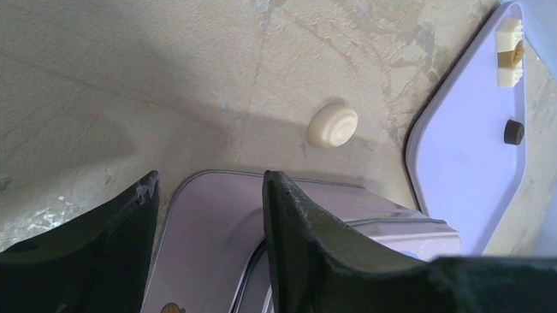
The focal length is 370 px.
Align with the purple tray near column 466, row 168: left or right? right
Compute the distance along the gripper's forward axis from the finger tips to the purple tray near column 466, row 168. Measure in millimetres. 152 mm
